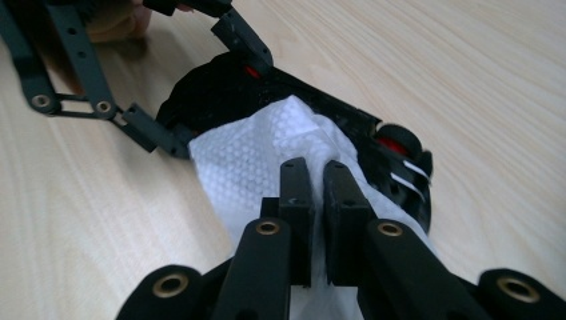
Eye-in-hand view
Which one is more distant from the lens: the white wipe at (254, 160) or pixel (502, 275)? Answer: The white wipe at (254, 160)
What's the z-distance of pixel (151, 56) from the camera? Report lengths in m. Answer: Approximately 0.213 metres
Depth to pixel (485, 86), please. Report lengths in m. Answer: Approximately 0.202 metres
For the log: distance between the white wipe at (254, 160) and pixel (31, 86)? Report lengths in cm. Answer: Approximately 9.2 centimetres
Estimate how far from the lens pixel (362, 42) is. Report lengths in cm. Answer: Approximately 22.4 centimetres
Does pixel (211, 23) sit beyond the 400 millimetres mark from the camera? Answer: Nope
